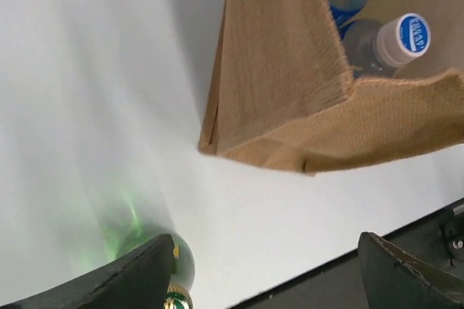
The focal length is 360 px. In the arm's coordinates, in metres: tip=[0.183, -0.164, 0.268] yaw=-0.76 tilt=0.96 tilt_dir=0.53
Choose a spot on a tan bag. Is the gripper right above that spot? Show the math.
Tan bag: pixel (289, 109)
Spot straight below the gripper: (179, 217)
Gap right in the image ≈ 0.040 m
Gap up in the image ≈ 0.071 m
Image right, in the arm's axes = (cos(yaw), sin(yaw)) = (cos(-0.76), sin(-0.76)) = (0.725, -0.689)
Image up, in the arm's axes = (-sin(yaw), cos(yaw)) = (0.689, 0.725)
Move = gap right × image right + gap up × image up = 0.040 × (0.725, -0.689) + 0.071 × (0.689, 0.725) = (0.078, 0.024) m
Goal = tip + move = (0.183, -0.164) + (0.078, 0.024) = (0.261, -0.140) m
Length of the move = √(0.078² + 0.024²) = 0.082 m
Lined up (within 0.02 m)? 0.082 ≥ 0.02, so no
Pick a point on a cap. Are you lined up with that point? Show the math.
Cap: pixel (403, 40)
Spot straight below the gripper: (179, 217)
Gap right in the image ≈ 0.121 m
Gap up in the image ≈ 0.124 m
Image right, in the arm's axes = (cos(yaw), sin(yaw)) = (cos(-0.76), sin(-0.76)) = (0.725, -0.689)
Image up, in the arm's axes = (-sin(yaw), cos(yaw)) = (0.689, 0.725)
Move = gap right × image right + gap up × image up = 0.121 × (0.725, -0.689) + 0.124 × (0.689, 0.725) = (0.173, 0.007) m
Goal = tip + move = (0.183, -0.164) + (0.173, 0.007) = (0.356, -0.157) m
Length of the move = √(0.173² + 0.007²) = 0.173 m
Lined up (within 0.02 m)? 0.173 ≥ 0.02, so no
